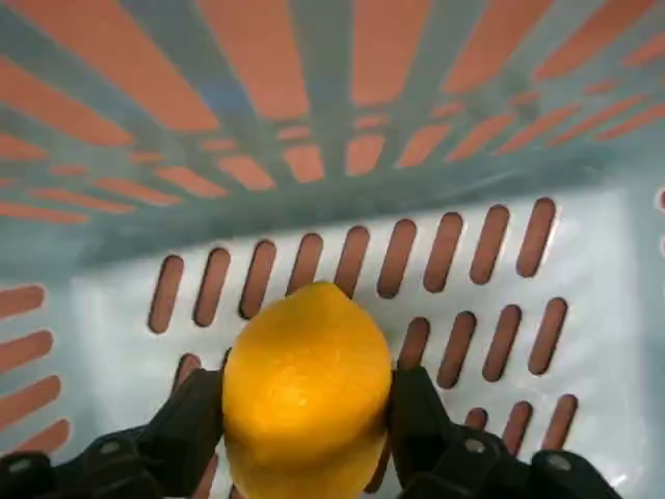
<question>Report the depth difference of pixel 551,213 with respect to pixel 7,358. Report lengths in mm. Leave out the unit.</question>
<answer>35</answer>
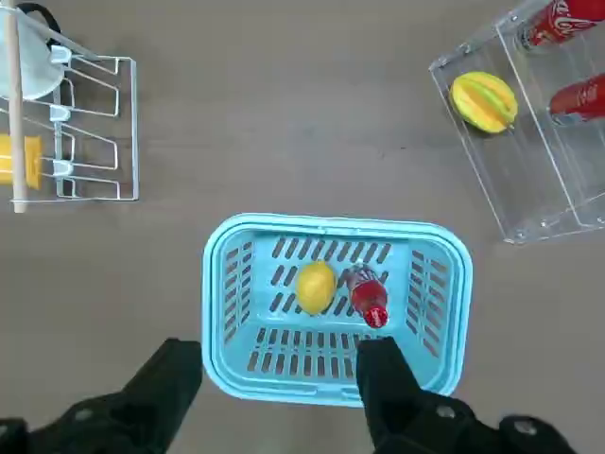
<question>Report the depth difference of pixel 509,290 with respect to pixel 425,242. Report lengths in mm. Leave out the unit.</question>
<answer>96</answer>
